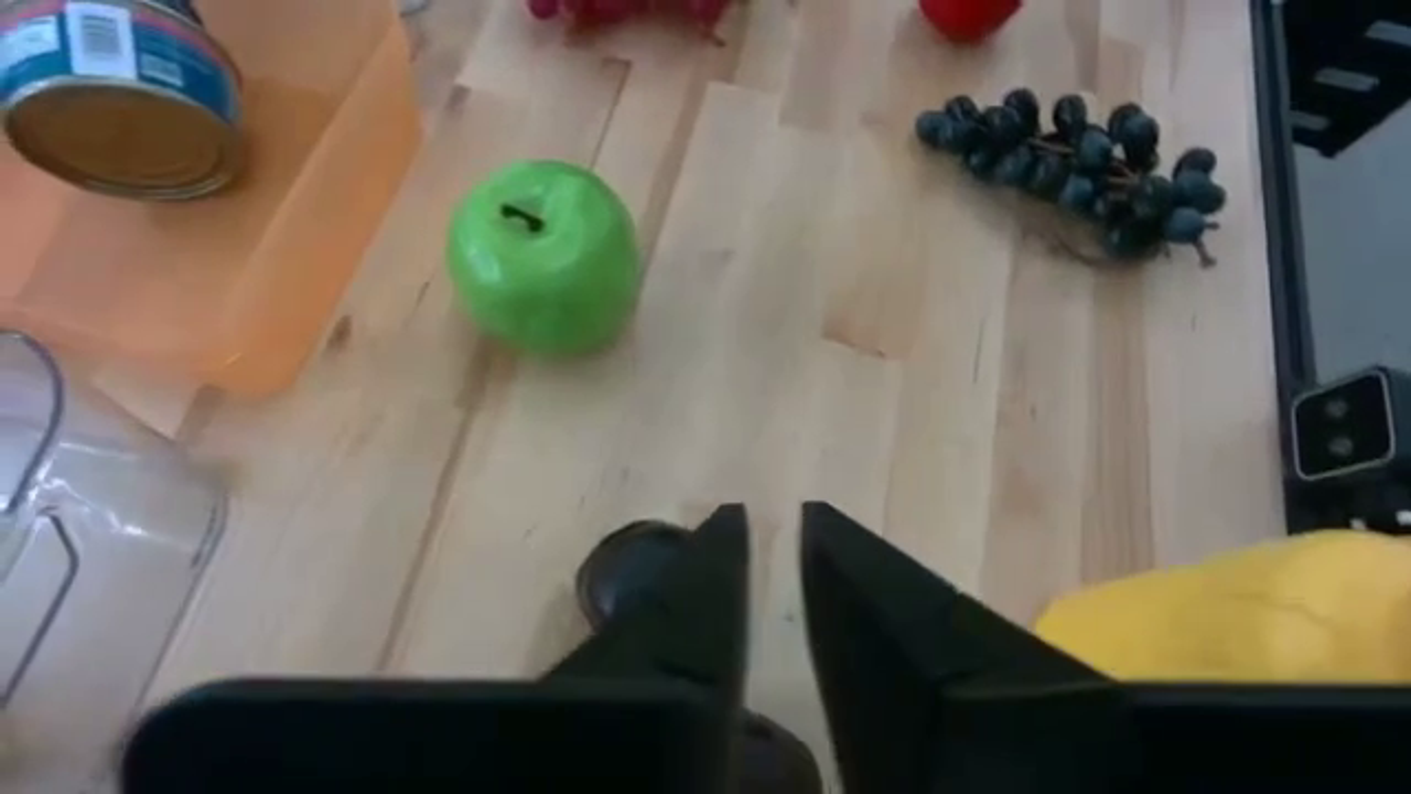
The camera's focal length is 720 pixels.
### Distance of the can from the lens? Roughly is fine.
28 cm.

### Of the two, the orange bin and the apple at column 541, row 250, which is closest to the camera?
The apple.

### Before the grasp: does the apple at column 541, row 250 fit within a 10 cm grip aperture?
Yes.

